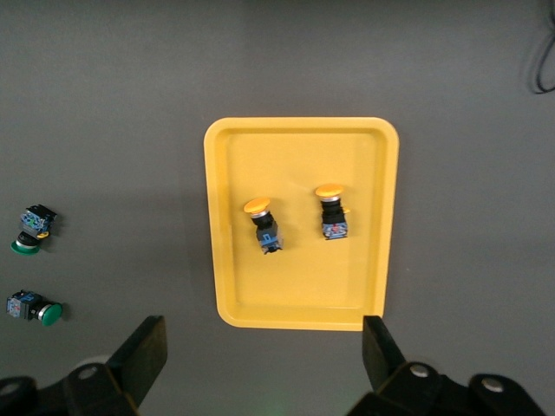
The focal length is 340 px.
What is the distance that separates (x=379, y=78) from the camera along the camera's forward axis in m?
0.451

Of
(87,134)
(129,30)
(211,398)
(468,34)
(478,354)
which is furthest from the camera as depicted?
(211,398)

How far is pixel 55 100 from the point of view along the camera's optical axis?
0.493 meters

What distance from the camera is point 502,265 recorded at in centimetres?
51.9

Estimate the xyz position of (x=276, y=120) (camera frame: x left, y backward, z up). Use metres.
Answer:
(0.005, -0.455, 0.120)

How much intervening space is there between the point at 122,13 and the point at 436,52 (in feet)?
1.389

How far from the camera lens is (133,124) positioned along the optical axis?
0.495 m

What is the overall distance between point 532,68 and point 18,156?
2.469ft

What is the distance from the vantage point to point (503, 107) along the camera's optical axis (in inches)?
17.74

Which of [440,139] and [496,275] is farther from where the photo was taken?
[496,275]

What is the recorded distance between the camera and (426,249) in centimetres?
52.1

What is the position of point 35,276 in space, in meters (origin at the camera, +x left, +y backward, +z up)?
(0.434, -0.589, -0.120)

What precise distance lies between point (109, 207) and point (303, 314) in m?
0.362

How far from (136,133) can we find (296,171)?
24.5 centimetres

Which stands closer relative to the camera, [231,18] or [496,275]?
[231,18]

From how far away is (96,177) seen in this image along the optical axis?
1.720 feet

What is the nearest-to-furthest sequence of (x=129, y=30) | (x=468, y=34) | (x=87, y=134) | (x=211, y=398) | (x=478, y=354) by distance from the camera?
(x=468, y=34)
(x=129, y=30)
(x=87, y=134)
(x=478, y=354)
(x=211, y=398)

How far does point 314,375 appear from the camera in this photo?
61.1 centimetres

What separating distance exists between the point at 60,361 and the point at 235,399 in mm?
348

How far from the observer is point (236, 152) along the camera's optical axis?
49.5 centimetres

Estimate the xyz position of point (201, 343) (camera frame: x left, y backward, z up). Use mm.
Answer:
(142, -608, -244)

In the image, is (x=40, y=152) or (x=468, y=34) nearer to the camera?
(x=468, y=34)

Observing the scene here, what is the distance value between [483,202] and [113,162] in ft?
1.844
